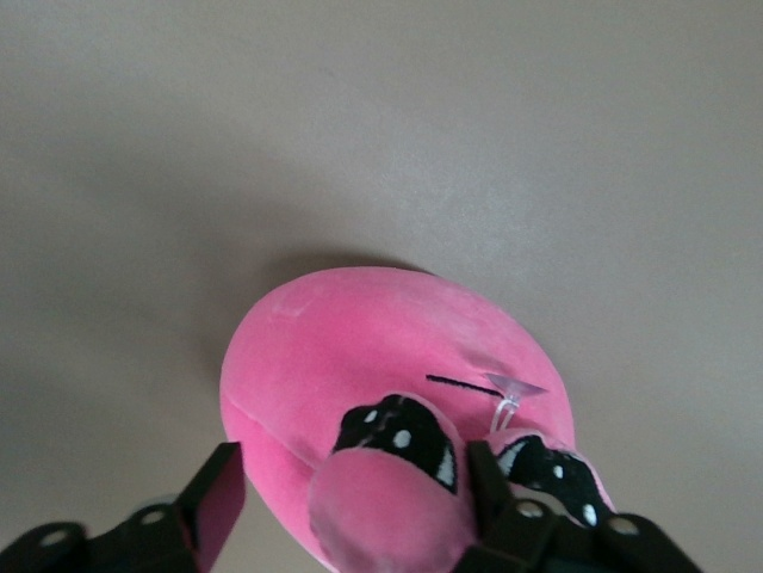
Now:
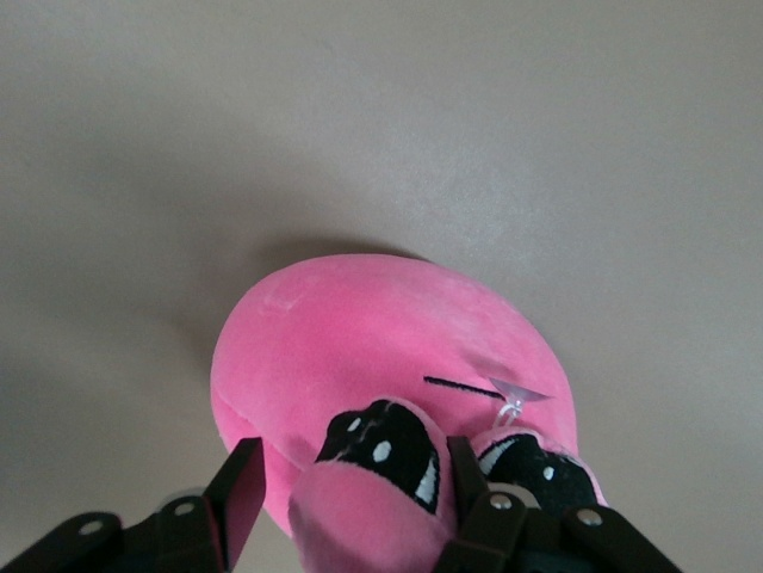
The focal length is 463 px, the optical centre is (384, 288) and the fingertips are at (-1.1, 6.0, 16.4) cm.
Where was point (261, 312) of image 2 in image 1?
[270, 319]
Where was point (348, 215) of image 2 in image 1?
[352, 231]
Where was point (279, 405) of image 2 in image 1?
[288, 405]
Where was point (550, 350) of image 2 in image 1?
[545, 356]
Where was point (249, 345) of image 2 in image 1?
[259, 351]
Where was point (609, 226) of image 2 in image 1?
[603, 241]
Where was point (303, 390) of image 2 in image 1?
[312, 390]
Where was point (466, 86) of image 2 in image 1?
[463, 110]
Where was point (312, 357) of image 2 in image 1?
[320, 359]
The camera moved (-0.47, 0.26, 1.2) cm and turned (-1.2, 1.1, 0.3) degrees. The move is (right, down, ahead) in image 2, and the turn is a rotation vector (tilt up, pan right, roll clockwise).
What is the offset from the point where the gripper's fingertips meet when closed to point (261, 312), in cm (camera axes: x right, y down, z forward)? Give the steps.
In image 1: (270, 319)
Lens distortion: small
With the camera's turn undone = (270, 319) rotated by (1.2, -1.1, -0.3) degrees = (261, 310)
Disparity in y = 310 − 312 = -2 px, too small to triangulate
Estimated depth ≈ 23.5 cm
Right of the camera = (x − centre x) × depth ÷ focal length = (261 − 384) × 23.5 ÷ 463 = -6.2 cm
Down from the camera = (y − centre y) × depth ÷ focal length = (312 − 288) × 23.5 ÷ 463 = 1.2 cm
From the fingertips = (right, down, depth) − fingertips = (-6.2, 1.2, 23.5) − (-1.1, 6.0, 16.4) = (-5.1, -4.8, 7.1) cm
Is that point where the fingertips would close? no
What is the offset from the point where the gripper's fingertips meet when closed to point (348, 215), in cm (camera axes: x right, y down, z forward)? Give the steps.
In image 1: (352, 231)
Lens distortion: small
With the camera's turn undone = (352, 231) rotated by (1.2, -1.1, -0.3) degrees = (343, 221)
Disparity in y = 221 − 215 = 6 px, too small to triangulate
Estimated depth ≈ 26.6 cm
Right of the camera = (x − centre x) × depth ÷ focal length = (348 − 384) × 26.6 ÷ 463 = -2.1 cm
Down from the camera = (y − centre y) × depth ÷ focal length = (215 − 288) × 26.6 ÷ 463 = -4.2 cm
From the fingertips = (right, down, depth) − fingertips = (-2.1, -4.2, 26.6) − (-1.1, 6.0, 16.4) = (-1.0, -10.2, 10.2) cm
Is that point where the fingertips would close? no
